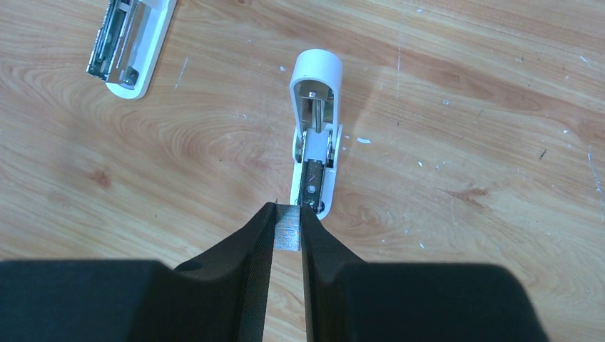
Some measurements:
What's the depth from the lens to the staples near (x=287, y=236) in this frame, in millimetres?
Looks like 145 millimetres.
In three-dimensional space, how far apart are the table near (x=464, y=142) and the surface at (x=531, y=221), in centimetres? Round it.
approx 6 centimetres
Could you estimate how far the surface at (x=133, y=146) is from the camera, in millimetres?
The depth is 225 millimetres.
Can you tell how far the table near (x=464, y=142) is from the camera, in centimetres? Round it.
Approximately 19 centimetres.
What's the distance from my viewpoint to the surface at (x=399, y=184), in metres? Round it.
The depth is 0.20 metres.
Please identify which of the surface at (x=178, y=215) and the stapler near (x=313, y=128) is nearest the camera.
The stapler near (x=313, y=128), it seems.
